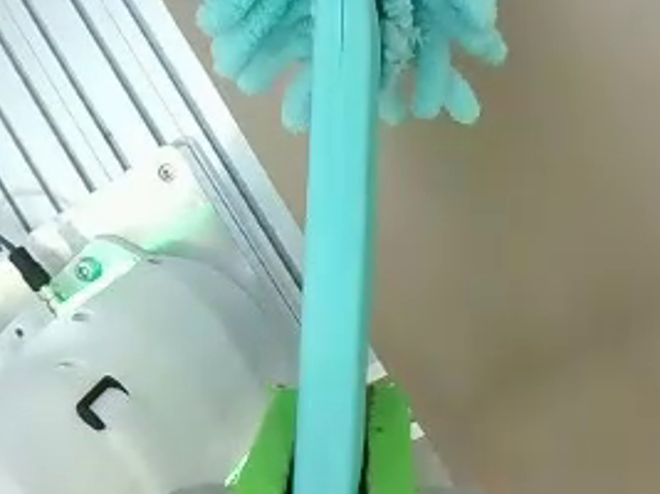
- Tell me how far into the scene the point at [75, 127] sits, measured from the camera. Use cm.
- Maybe 54.2 centimetres.
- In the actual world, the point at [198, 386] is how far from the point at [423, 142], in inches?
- I'd say 7.5 inches.
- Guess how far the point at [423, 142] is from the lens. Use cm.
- 35.7 centimetres from the camera.
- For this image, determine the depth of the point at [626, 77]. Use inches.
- Close to 13.1 inches.
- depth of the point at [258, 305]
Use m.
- 0.541 metres from the camera.
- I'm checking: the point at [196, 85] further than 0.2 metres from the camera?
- yes
